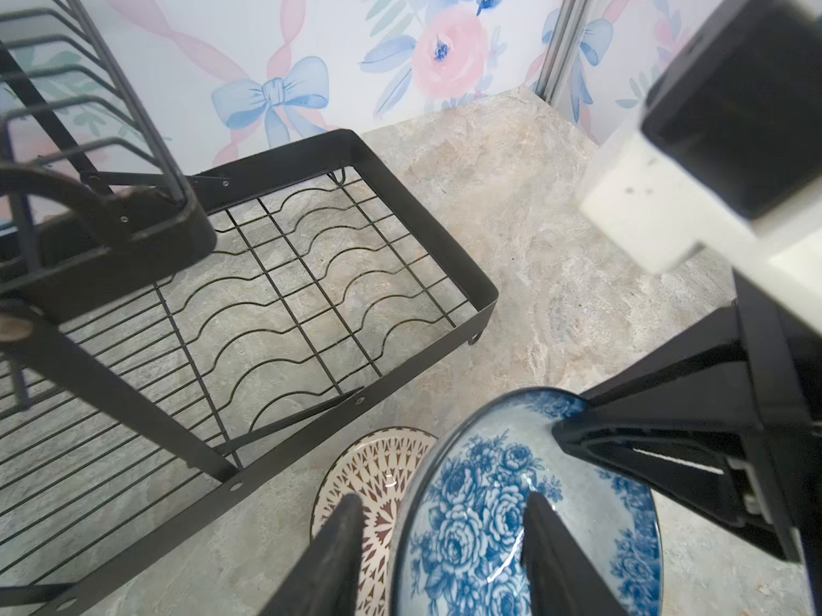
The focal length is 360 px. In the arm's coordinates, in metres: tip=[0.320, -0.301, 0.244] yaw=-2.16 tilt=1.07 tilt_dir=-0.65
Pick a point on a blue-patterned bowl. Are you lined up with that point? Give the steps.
Blue-patterned bowl: pixel (457, 568)
Spot straight below the gripper: (422, 533)
Error right in the image ≈ 0.016 m
Error up in the image ≈ -0.012 m
Image right, in the arm's axes = (cos(yaw), sin(yaw)) = (cos(-2.16), sin(-2.16)) = (-0.556, -0.831)
Image up, in the arm's axes = (-sin(yaw), cos(yaw)) = (0.831, -0.556)
Move = error right · image right + error up · image up = 0.016 · (-0.556, -0.831) + (-0.012) · (0.831, -0.556) = (-0.019, -0.007) m
Goal = tip + move = (0.320, -0.301) + (-0.019, -0.007) = (0.301, -0.308) m
Distance to move = √((-0.019)² + (-0.007)²) = 0.02025 m
Lined up (within 0.02 m)? 0.02025 ≥ 0.02, so no
